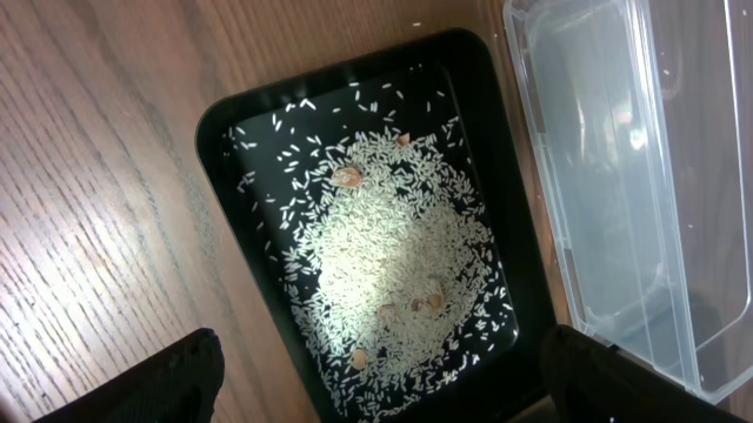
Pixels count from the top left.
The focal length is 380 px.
the rice at (x=388, y=259) z-depth:
0.283 metres
